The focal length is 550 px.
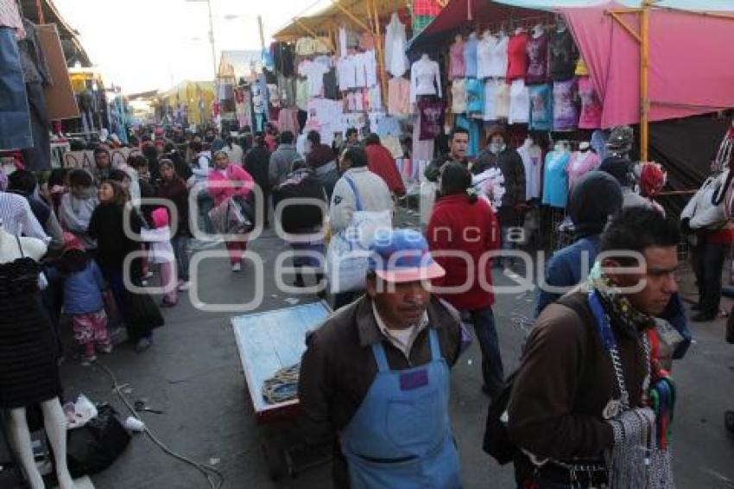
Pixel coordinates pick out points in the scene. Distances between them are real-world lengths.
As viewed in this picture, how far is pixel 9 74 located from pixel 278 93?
1447 cm

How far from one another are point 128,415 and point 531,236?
6.83m

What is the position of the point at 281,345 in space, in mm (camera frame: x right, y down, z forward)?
(-751, 879, 4762)

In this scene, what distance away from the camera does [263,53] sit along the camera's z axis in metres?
18.6

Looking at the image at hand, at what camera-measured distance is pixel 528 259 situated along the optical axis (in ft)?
28.2

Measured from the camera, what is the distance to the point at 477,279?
14.3ft

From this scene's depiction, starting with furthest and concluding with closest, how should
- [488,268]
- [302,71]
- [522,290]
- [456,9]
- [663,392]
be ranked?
[302,71] > [456,9] > [522,290] > [488,268] > [663,392]

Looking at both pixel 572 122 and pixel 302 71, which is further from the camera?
pixel 302 71

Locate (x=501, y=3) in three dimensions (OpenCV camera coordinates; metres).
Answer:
(1.82, -3.28, 7.40)

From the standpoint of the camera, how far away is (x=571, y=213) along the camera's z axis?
3328mm

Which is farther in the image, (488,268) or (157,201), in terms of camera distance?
(157,201)

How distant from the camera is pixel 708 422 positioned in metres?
4.20

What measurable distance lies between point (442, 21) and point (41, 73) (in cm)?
628

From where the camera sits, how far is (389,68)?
1158 cm

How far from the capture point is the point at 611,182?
3.14m

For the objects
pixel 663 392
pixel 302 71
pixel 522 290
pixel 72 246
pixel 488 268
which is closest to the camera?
pixel 663 392

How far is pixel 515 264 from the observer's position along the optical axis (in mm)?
8383

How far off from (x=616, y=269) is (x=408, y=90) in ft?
32.1

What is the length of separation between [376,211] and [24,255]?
3027mm

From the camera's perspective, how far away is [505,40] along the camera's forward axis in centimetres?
841

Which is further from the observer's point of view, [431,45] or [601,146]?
[431,45]

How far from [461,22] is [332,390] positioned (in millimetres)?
8736

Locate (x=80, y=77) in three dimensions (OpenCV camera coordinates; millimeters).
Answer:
(-7144, -4170, 13602)
